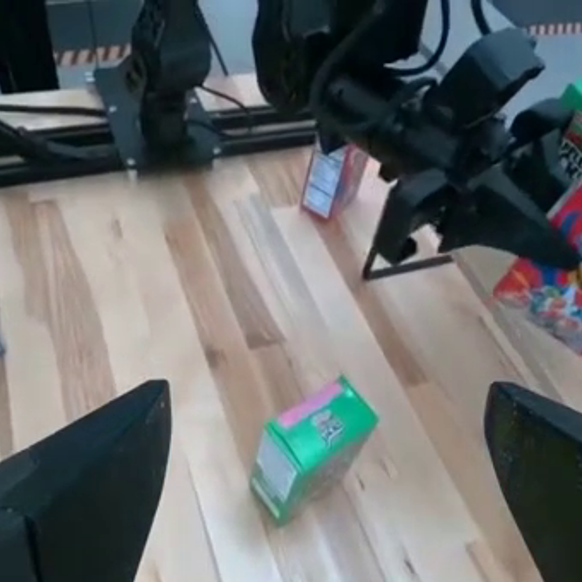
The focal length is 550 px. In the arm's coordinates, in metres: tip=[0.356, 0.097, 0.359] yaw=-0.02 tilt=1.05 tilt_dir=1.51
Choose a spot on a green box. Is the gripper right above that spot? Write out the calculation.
Green box: pixel (312, 447)
Going straight down, the gripper lands: below the picture
Offset right in the picture ≈ 0.028 m
Offset up in the picture ≈ 0.110 m
Picture right, in the arm's axes = (cos(yaw), sin(yaw)) = (cos(-0.02), sin(-0.02)) = (1.000, -0.020)
Picture up, in the arm's axes = (-sin(yaw), cos(yaw)) = (0.020, 1.000)
Move = offset right × picture right + offset up × picture up = 0.028 × (1.000, -0.020) + 0.110 × (0.020, 1.000) = (0.030, 0.109) m
Goal = tip + move = (0.356, 0.097) + (0.030, 0.109) = (0.386, 0.206) m
Distance to move = √(0.030² + 0.109²) = 0.113 m
Lined up (within 0.02 m)? 0.113 ≥ 0.02, so no
